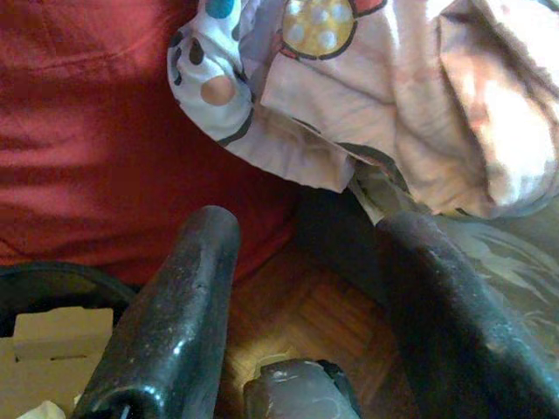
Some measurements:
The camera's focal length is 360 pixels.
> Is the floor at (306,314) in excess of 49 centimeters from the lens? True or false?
True
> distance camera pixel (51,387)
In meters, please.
Roughly 0.404 meters.
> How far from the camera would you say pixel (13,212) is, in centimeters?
Close to 29.5 centimeters.
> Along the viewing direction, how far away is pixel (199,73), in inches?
Pixel (199,73) sits about 11.1 inches away.
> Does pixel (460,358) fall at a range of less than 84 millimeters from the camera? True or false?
True
